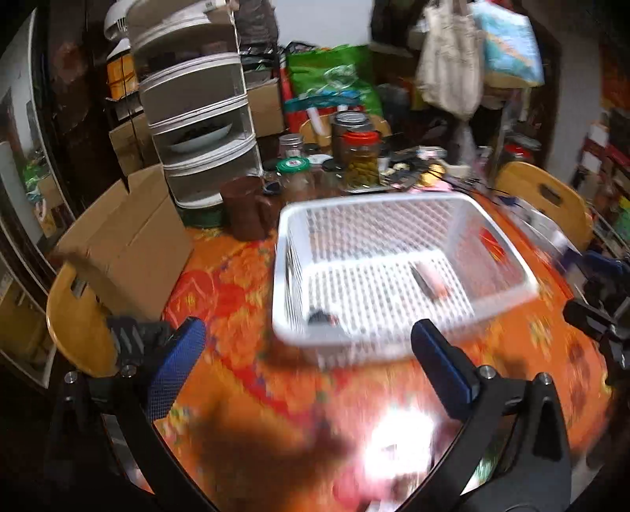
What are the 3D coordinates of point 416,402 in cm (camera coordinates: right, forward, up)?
(12.8, 22.7, -18.2)

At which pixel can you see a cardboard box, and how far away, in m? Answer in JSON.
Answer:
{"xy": [130, 244], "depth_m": 0.301}

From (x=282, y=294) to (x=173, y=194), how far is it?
0.423 metres

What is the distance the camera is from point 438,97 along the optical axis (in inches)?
24.84

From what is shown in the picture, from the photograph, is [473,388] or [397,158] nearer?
[473,388]

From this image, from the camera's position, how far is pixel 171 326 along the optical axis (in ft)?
1.082

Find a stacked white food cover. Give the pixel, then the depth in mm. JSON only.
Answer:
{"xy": [197, 118], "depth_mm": 374}

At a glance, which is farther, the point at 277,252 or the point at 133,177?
the point at 133,177

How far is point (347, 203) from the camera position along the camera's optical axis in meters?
0.340

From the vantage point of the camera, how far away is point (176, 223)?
426 millimetres

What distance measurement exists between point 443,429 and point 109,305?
0.508 metres

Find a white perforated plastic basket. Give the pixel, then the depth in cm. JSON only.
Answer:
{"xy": [398, 221], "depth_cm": 36.0}

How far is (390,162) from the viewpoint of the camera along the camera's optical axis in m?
0.598

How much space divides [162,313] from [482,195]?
2.636 ft

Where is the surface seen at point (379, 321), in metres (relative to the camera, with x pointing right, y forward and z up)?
(0.095, 0.308, -0.097)

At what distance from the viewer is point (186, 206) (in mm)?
502

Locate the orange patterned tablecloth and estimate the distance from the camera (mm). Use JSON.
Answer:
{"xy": [244, 366], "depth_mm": 288}

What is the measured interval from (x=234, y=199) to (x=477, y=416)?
44.4 cm

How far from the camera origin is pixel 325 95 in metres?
0.831

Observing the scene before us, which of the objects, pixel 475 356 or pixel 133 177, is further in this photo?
pixel 133 177

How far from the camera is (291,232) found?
336 millimetres
